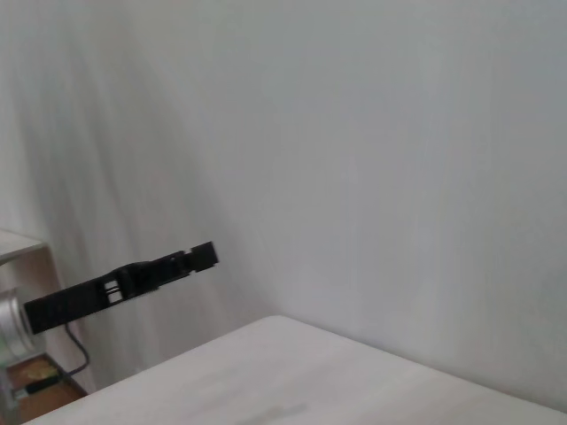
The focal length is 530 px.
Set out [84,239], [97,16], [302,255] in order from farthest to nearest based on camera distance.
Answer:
[84,239] → [97,16] → [302,255]

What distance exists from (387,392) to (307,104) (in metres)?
0.357

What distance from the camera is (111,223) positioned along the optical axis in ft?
4.140

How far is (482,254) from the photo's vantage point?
548 millimetres

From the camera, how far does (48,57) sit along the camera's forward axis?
1272mm

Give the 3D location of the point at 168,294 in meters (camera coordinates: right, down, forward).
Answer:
(-0.254, 0.170, 1.133)

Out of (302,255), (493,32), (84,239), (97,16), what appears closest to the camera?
(493,32)

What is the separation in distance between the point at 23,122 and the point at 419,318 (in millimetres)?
1326

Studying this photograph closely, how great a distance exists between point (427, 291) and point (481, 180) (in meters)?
0.154

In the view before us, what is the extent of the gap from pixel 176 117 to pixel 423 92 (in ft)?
1.639

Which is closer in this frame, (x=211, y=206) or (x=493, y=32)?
(x=493, y=32)

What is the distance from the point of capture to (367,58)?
0.588 m

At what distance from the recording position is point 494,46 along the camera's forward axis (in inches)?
18.90

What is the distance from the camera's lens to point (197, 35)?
0.812 m

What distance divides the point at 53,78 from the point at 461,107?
1.073m

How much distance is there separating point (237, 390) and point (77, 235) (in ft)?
3.135

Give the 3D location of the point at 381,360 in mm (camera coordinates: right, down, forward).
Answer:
(114, 183, 669)

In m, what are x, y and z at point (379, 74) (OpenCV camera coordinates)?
(0.097, -0.150, 0.581)

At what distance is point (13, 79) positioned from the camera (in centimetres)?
149.6

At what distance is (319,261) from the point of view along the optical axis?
2.438 feet

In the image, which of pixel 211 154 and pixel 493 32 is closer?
pixel 493 32

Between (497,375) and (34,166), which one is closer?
(497,375)

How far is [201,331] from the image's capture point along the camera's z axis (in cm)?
106.7
